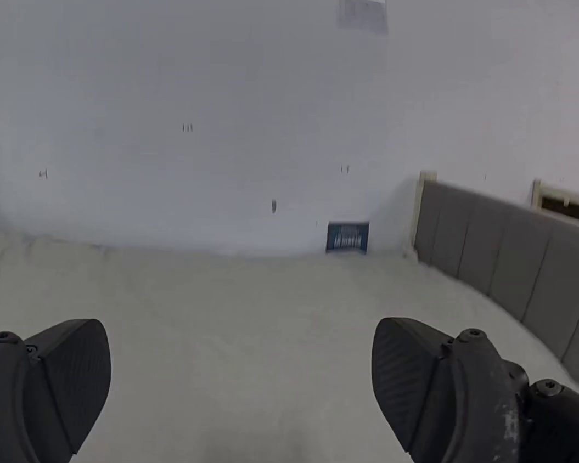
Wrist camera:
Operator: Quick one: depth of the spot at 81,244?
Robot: around 40.0 in
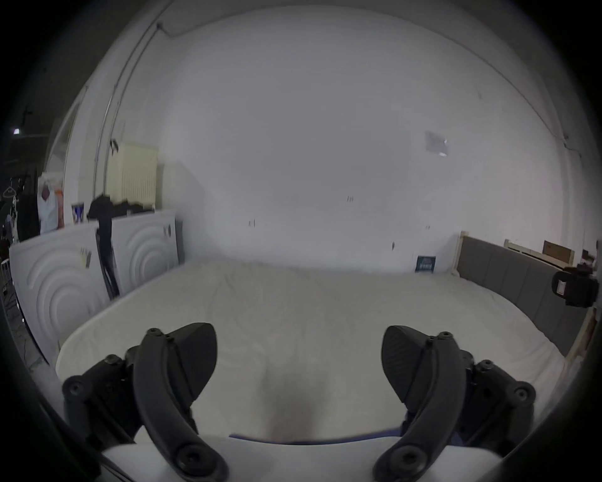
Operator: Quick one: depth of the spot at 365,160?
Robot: around 41.3 in
